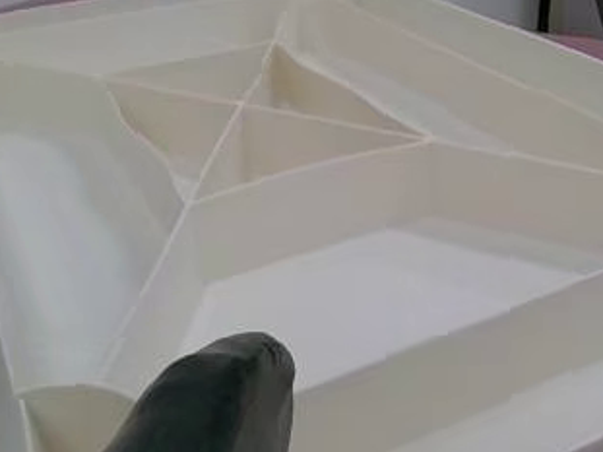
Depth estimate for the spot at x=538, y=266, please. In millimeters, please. 221 mm
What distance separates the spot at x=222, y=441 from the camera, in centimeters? 7.0 cm
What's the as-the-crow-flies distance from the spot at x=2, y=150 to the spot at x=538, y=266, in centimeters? 22.9 cm
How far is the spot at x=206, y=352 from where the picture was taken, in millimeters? 86 mm
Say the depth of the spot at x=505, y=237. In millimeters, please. 237 mm
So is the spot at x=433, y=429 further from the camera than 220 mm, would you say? no
